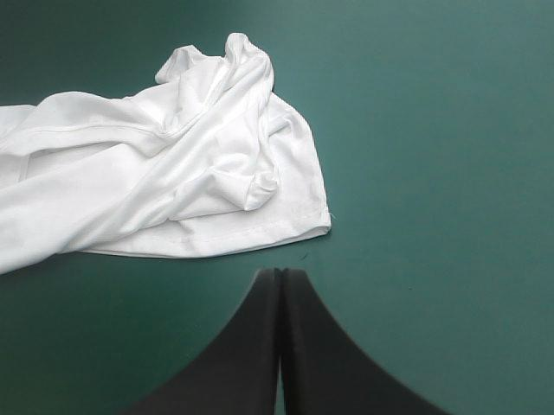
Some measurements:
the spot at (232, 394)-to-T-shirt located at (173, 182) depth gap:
13.1 in
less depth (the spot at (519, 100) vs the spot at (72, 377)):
The spot at (72, 377)
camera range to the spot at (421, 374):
12.2 in
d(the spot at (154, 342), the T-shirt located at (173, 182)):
5.5 in
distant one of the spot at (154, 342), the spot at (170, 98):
The spot at (170, 98)
